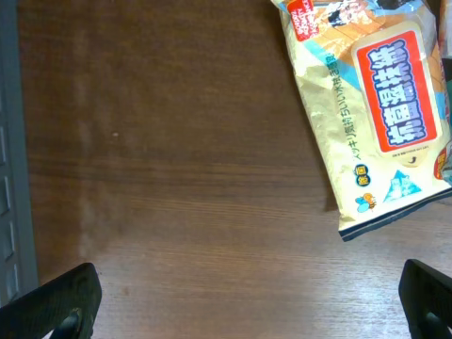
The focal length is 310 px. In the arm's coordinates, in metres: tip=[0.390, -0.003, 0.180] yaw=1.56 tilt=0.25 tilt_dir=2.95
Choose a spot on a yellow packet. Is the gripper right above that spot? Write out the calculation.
Yellow packet: pixel (363, 46)
Where the gripper would land: (240, 163)
Offset right in the picture ≈ 0.093 m
Offset up in the picture ≈ 0.099 m
Picture right, in the arm's axes = (cos(yaw), sin(yaw)) = (cos(1.56), sin(1.56)) = (0.011, 1.000)
Picture up, in the arm's axes = (-sin(yaw), cos(yaw)) = (-1.000, 0.011)
Move = offset right · picture right + offset up · picture up = 0.093 · (0.011, 1.000) + 0.099 · (-1.000, 0.011) = (-0.098, 0.094) m
Target = tip + move = (0.390, -0.003) + (-0.098, 0.094) = (0.292, 0.091) m
Distance to move = √((-0.098)² + 0.094²) = 0.136 m
Lined up (within 0.02 m)? 0.136 ≥ 0.02, so no
